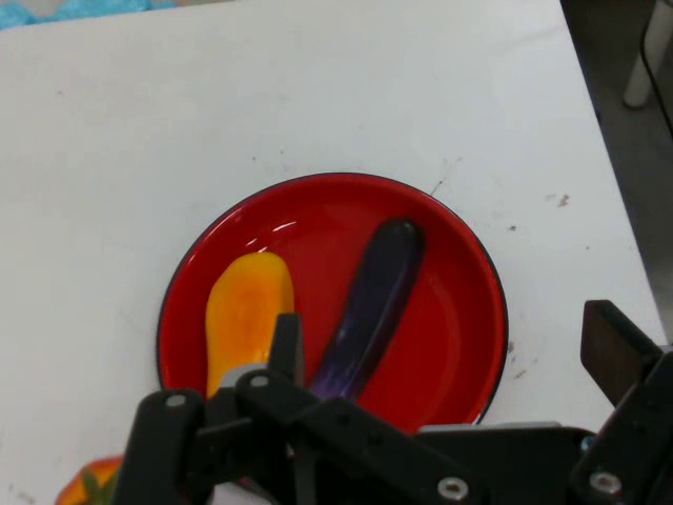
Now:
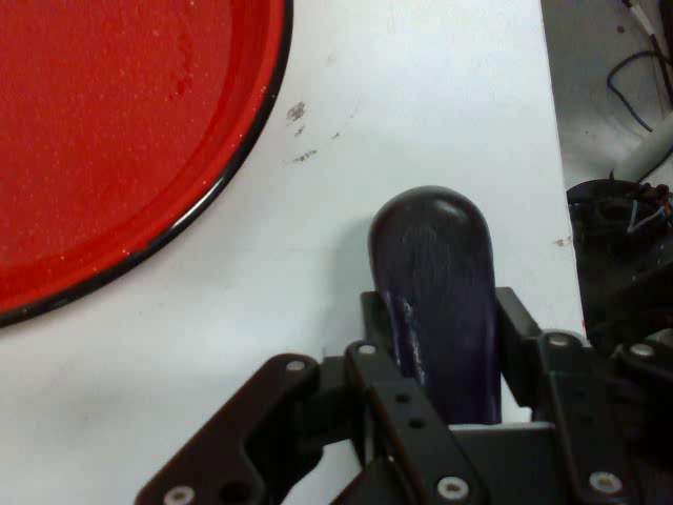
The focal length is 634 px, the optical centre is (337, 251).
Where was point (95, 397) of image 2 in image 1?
out of view
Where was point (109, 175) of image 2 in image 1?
[415, 396]
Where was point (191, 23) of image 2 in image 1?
[440, 302]
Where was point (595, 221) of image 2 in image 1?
out of view
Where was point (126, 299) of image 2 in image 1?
hidden
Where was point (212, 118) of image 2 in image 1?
[463, 357]
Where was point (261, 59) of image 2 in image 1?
[494, 329]
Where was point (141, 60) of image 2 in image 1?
[417, 327]
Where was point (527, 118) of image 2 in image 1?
hidden
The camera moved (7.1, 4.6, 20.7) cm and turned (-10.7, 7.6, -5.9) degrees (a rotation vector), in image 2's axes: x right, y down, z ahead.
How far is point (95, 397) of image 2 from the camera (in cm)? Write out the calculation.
In image 1: out of view, so can't triangulate
Estimated depth ≈ 20.9 cm
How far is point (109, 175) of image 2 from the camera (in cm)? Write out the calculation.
In image 1: (415, 396)
Lens distortion: small
Corrected for the turn = (415, 396) rotated by (10.7, -7.6, 5.9) degrees = (321, 277)
Shift in x = 321 − 109 = 212 px
Pixels from centre = 321 − 337 = -16 px
Depth = (focal length × move right − pixels from centre × move ahead) ÷ shift = (634 × 7.1 − (-16) × 20.7) ÷ 212 = (4501.4 − (-331.2)) ÷ 212 = 4832.6 ÷ 212 = 22.8 cm
